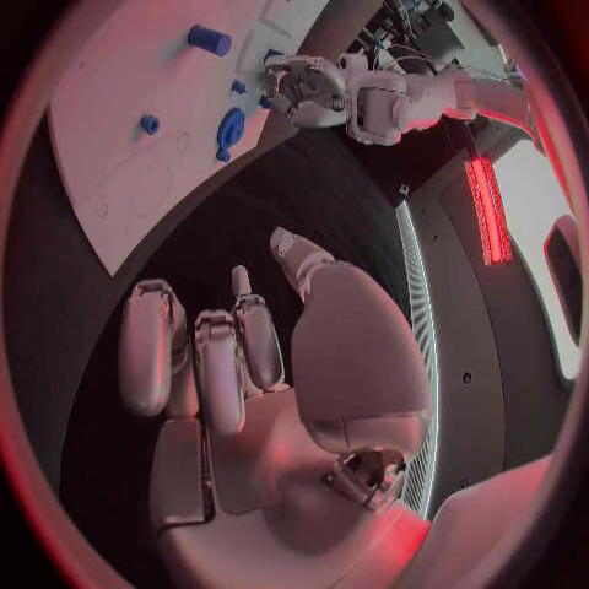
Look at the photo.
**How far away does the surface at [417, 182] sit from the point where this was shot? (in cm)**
Approximately 191.3 cm

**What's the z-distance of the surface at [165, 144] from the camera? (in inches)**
Approximately 5.0 in

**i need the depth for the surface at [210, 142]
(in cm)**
Approximately 20.3 cm

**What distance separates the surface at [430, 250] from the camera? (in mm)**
Approximately 1444 mm

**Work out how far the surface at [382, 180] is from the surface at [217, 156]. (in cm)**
Approximately 269.3 cm

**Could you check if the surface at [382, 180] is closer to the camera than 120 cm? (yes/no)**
No

